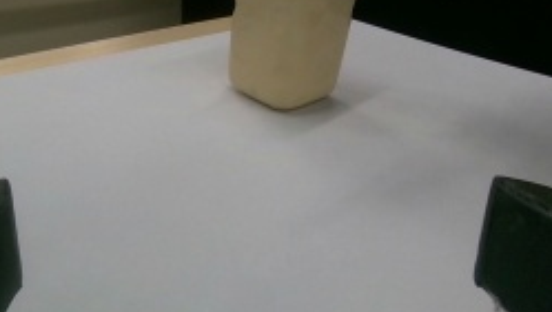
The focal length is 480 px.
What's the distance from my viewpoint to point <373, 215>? ~32 cm
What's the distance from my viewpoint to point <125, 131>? ~36 cm
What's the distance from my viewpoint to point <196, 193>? ~31 cm
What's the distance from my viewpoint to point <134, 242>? ~26 cm
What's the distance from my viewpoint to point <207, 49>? ~54 cm
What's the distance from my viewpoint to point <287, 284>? ~25 cm
